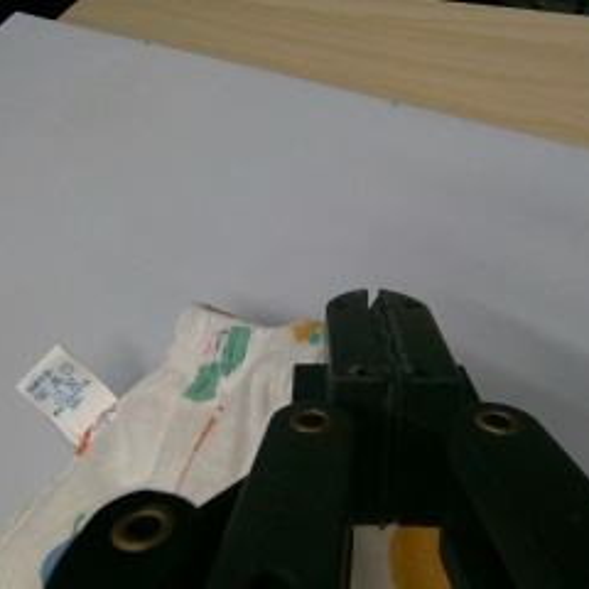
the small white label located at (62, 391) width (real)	0.027 meters
